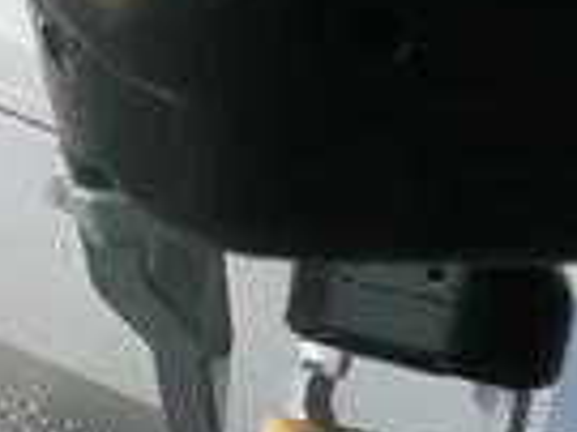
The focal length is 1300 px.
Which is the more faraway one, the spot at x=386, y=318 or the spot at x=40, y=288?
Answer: I'd go with the spot at x=40, y=288.
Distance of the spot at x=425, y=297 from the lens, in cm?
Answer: It's about 31.4 cm away.
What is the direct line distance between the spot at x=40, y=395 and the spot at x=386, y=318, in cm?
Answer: About 34.0 cm.
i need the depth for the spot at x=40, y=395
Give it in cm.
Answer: 61.9 cm, roughly.
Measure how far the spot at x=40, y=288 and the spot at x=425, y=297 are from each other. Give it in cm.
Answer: About 91.3 cm.
